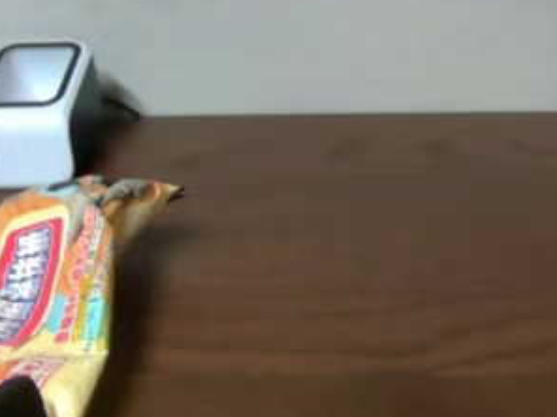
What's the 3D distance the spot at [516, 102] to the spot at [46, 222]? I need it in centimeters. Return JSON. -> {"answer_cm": 44.4}
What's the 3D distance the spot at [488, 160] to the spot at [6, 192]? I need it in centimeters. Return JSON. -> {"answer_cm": 39.3}
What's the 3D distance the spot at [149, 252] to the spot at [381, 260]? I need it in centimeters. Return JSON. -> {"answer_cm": 15.5}
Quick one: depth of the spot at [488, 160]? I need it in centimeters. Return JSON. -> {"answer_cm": 50.5}
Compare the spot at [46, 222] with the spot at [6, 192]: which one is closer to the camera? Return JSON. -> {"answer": "spot at [46, 222]"}
